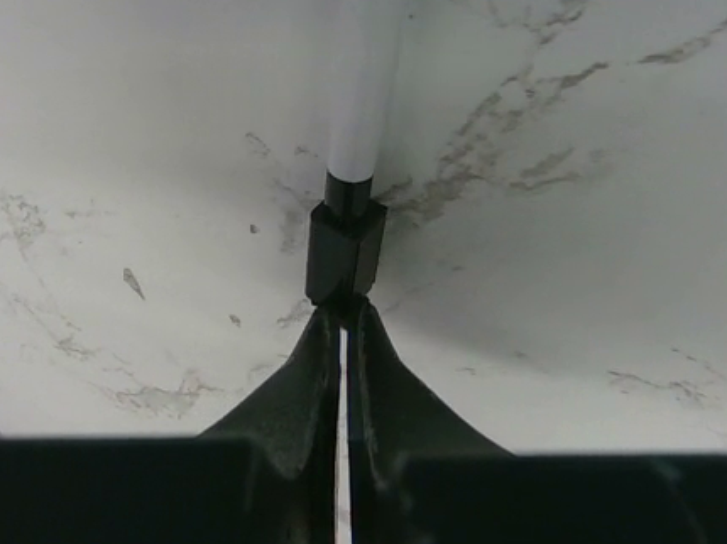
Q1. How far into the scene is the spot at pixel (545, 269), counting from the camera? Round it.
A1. The spot at pixel (545, 269) lies at roughly 13 cm from the camera.

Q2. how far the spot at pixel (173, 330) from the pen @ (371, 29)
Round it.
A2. distance from the spot at pixel (173, 330) to the pen @ (371, 29) is roughly 14 cm

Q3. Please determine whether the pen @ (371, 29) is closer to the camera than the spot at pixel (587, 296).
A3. yes

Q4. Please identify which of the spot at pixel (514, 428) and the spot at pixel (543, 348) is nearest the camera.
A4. Between the spot at pixel (514, 428) and the spot at pixel (543, 348), the one closer to the camera is the spot at pixel (543, 348).

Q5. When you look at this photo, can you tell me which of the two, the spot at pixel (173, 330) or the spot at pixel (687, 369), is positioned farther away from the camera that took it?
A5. Ranking the spot at pixel (173, 330) and the spot at pixel (687, 369) by depth, the farther comes out as the spot at pixel (173, 330).

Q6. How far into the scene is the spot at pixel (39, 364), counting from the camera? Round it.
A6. Measured from the camera, the spot at pixel (39, 364) is 28 cm away.

